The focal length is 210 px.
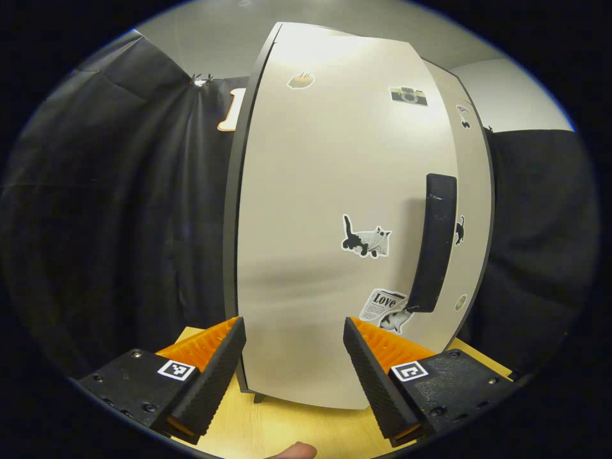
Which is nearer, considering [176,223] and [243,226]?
[243,226]

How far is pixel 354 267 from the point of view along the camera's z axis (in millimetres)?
260

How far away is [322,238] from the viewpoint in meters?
0.25

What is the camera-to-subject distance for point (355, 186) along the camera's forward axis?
0.800ft

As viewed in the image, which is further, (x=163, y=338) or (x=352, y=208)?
(x=163, y=338)

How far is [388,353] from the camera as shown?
0.09 meters

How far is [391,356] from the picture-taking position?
0.08 m

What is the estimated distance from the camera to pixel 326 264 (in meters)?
0.25

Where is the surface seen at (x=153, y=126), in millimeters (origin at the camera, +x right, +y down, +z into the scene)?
(-596, -473, 537)

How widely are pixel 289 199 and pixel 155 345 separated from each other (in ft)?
3.23

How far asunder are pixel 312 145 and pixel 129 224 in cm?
71.1

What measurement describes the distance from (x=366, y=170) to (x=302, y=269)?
16.4 centimetres

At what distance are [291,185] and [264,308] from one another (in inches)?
7.22

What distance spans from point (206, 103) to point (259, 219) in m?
0.94

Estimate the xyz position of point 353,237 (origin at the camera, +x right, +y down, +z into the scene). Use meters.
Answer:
(0.060, 0.011, 0.253)

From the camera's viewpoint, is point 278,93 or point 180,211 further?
point 180,211

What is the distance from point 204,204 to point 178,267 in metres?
0.33

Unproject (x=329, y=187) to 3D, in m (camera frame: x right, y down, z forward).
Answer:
(0.029, -0.058, 0.240)

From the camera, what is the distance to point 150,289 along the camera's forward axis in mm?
648

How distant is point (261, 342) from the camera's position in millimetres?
259

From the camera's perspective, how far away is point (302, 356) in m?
0.28
